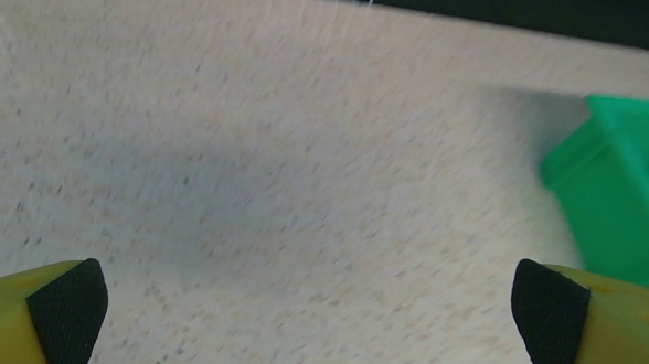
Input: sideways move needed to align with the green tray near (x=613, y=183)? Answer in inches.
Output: right by 8.3 inches
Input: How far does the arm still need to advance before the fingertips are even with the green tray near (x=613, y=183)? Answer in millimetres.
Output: 183 millimetres
